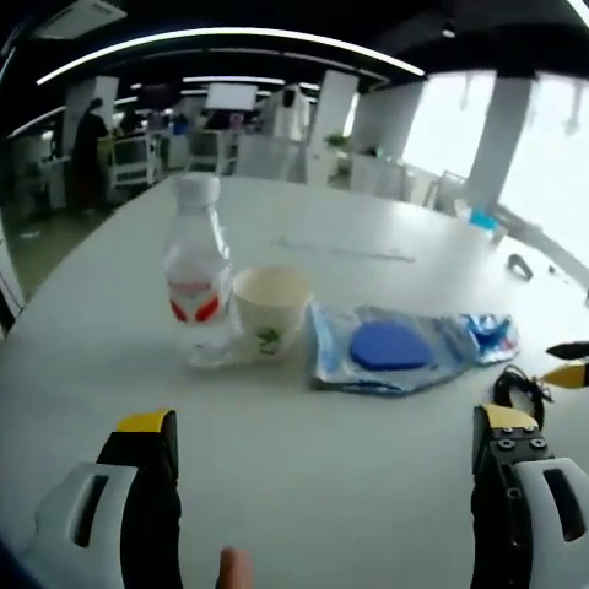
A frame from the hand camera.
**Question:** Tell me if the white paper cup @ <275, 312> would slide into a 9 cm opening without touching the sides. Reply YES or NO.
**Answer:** YES

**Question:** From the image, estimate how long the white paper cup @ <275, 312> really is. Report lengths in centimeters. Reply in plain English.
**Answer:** About 9.1 cm, I think.

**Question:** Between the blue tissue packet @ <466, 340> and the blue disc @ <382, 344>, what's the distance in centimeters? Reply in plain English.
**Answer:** Somewhere around 13.7 cm.

